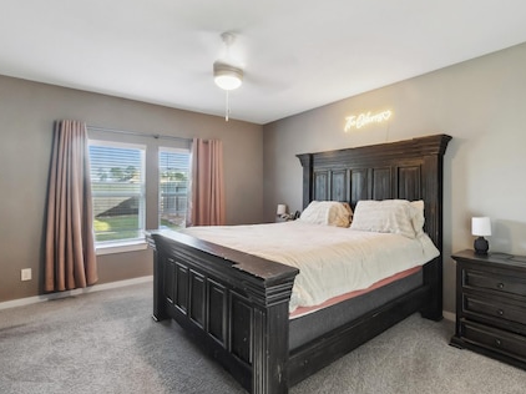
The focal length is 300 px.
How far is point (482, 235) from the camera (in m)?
2.709
